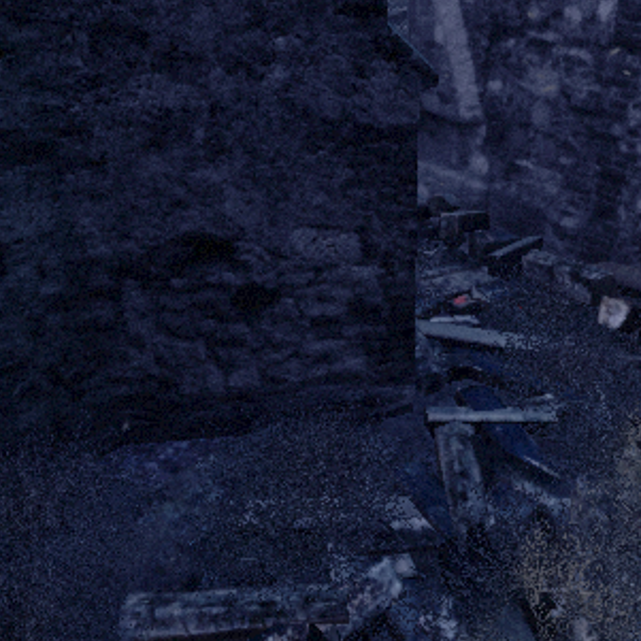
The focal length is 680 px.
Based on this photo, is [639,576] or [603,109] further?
[603,109]

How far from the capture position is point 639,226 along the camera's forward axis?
487 cm

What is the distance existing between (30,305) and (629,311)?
3.48 meters

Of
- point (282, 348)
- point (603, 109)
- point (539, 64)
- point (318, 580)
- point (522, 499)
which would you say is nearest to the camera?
point (318, 580)

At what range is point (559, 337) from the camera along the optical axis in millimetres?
4609

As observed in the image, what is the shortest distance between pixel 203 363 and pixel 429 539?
1.60 metres

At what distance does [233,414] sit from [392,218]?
154 cm

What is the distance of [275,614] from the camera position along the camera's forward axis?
295cm

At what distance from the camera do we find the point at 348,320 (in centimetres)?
395

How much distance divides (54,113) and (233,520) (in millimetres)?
2027

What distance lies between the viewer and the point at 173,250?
3655 mm

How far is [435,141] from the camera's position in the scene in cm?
636

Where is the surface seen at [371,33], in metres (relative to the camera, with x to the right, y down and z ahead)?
(0.25, -1.37, 3.13)

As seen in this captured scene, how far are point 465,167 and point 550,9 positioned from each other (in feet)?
5.47

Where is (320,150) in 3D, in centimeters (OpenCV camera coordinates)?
(2, -86, 341)

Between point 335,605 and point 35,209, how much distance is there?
7.36 feet

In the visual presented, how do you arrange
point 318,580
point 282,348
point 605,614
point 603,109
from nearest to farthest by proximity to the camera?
point 605,614 → point 318,580 → point 282,348 → point 603,109

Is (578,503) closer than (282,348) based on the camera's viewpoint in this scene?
Yes

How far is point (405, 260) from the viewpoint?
377 cm

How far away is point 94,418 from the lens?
4.12 m

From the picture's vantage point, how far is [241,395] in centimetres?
419

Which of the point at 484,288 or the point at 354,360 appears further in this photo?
the point at 484,288

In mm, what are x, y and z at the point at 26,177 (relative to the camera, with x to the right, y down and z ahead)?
(-1294, -666, 3325)
